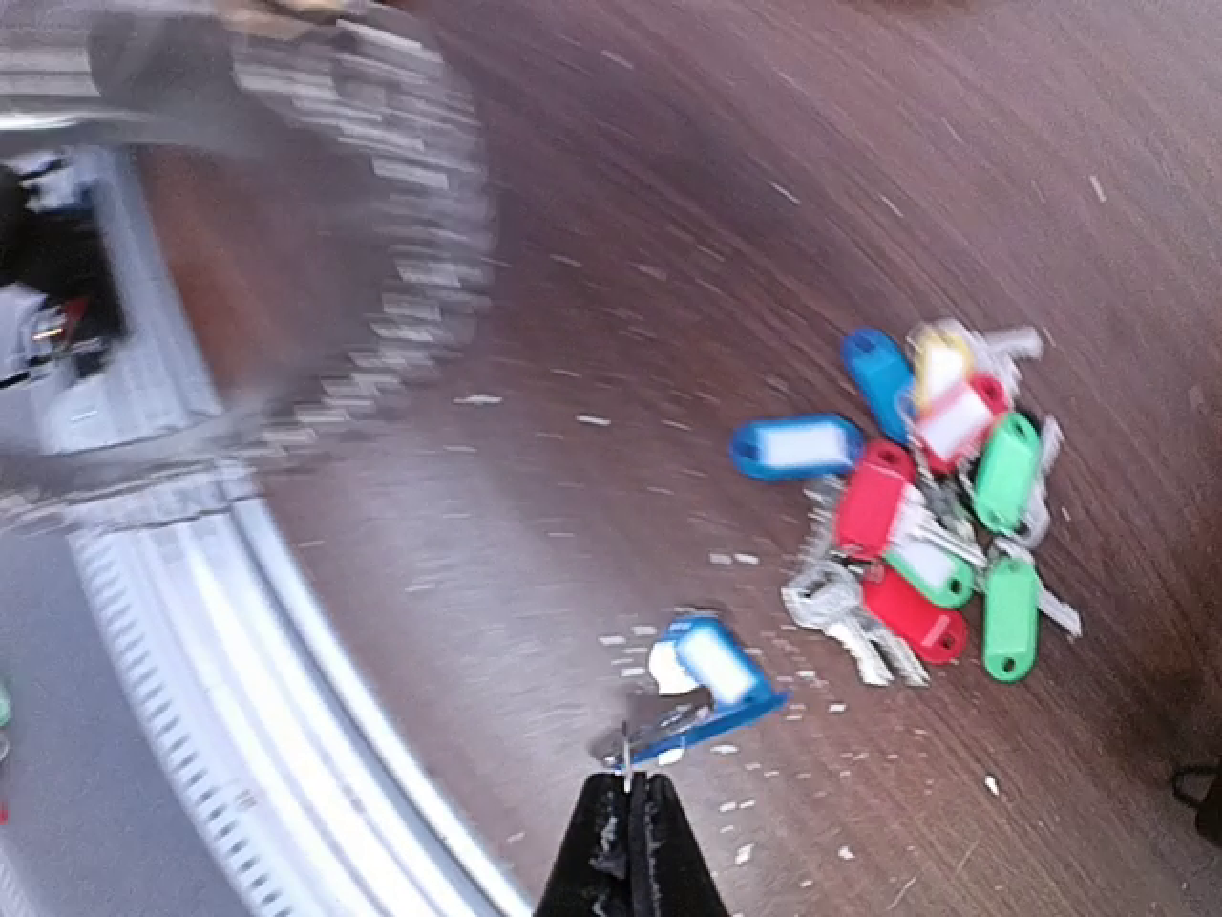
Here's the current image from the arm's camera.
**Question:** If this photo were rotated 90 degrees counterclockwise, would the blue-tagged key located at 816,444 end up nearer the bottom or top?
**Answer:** top

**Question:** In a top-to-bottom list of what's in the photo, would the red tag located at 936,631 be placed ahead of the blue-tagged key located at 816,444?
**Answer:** no

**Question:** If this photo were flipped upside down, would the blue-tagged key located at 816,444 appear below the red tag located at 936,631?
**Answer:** yes

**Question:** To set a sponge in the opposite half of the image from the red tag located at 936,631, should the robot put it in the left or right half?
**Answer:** left

